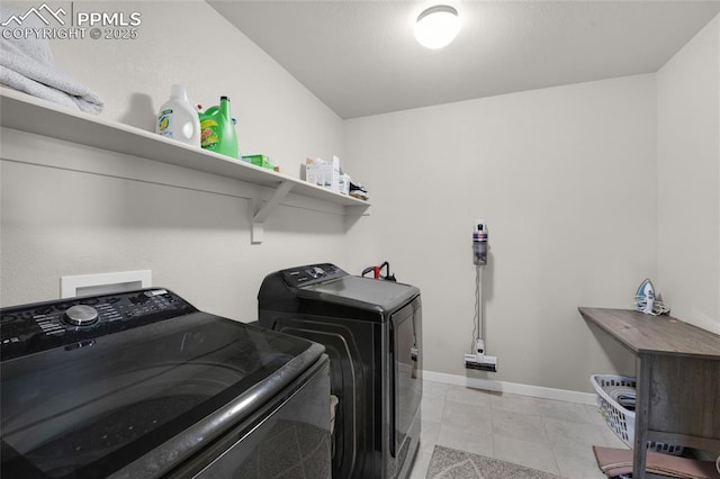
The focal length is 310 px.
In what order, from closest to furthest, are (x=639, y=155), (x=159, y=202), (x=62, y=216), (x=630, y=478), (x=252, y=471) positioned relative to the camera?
1. (x=252, y=471)
2. (x=62, y=216)
3. (x=159, y=202)
4. (x=630, y=478)
5. (x=639, y=155)

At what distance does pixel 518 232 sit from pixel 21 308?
288 cm

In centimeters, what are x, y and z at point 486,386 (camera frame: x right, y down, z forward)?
(110, 128, 268)

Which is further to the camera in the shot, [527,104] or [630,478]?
[527,104]

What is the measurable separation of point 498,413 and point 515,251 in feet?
4.21

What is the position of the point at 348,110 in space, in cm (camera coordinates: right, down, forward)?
(-11, -125, 298)

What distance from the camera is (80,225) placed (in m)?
1.07

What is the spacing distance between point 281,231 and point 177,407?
61.9 inches

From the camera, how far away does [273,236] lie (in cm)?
201

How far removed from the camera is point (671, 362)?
1.46 m

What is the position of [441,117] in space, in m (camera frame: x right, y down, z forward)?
(0.75, -1.12, 2.83)

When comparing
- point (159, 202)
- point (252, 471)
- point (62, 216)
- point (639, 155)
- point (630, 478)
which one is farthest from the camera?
point (639, 155)

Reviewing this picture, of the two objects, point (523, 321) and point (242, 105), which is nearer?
point (242, 105)

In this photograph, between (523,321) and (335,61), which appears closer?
(335,61)

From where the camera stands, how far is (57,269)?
1021mm

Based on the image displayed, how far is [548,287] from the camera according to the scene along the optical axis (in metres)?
2.53

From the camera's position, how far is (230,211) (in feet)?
5.50

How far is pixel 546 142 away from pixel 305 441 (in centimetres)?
276

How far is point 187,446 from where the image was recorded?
49 cm

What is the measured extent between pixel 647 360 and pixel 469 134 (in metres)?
2.02

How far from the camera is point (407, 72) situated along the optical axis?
2.27 m

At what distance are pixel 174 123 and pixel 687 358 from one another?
8.11 feet

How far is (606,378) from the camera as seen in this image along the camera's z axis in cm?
229
